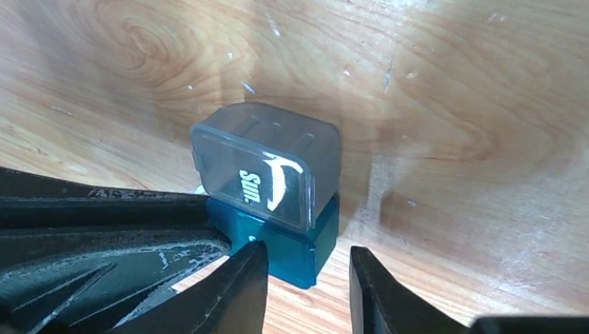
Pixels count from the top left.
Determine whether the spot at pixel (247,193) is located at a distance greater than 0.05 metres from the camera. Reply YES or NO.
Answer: YES.
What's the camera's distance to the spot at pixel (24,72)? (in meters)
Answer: 0.204 metres.
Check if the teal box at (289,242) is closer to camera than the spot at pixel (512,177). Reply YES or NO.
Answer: NO.
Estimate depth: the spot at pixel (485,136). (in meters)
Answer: 0.109 metres.
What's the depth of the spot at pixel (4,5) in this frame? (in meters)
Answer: 0.181 metres.
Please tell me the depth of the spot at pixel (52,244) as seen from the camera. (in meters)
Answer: 0.131 metres.
